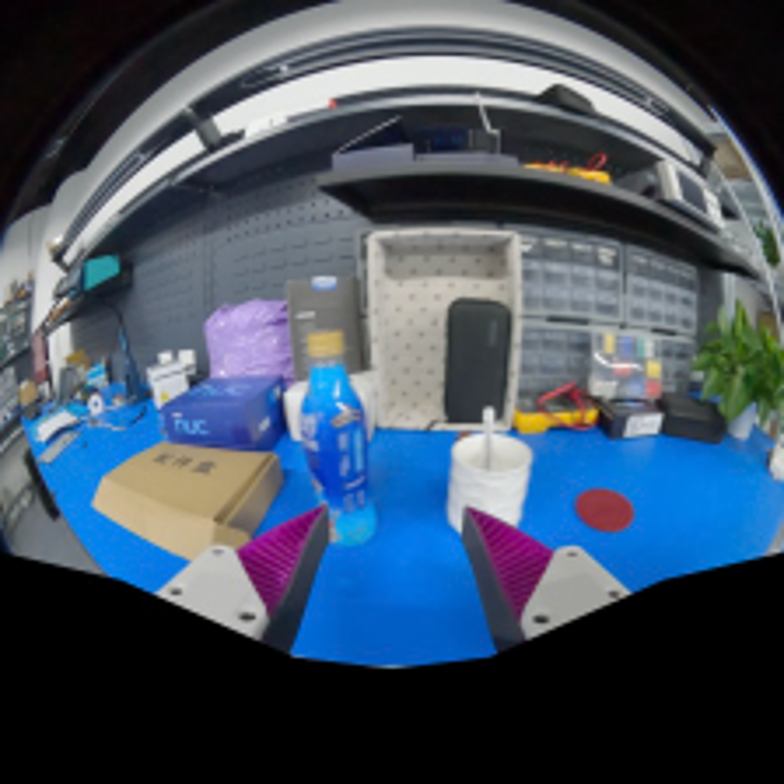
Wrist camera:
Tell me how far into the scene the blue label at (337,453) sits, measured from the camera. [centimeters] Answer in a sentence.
The blue label at (337,453) sits 25.5 cm from the camera.
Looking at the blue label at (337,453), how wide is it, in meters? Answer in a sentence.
Width-wise, the blue label at (337,453) comes in at 0.052 m.
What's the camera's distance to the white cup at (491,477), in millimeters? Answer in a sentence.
Seen from the camera, the white cup at (491,477) lies at a depth of 259 mm.
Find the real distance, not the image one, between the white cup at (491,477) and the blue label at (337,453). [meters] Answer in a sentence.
A straight line from the white cup at (491,477) to the blue label at (337,453) would be 0.139 m long.
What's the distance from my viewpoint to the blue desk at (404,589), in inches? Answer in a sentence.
The z-distance from the camera to the blue desk at (404,589) is 9.3 in.
